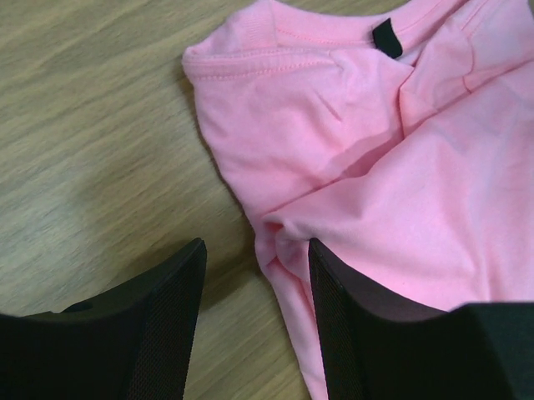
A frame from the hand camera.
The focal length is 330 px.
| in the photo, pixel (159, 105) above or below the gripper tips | above |
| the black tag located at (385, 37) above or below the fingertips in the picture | above |
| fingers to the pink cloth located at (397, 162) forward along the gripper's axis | 3.5 cm |
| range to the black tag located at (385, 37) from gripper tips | 12.9 cm |
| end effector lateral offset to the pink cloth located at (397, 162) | right 6.9 cm |
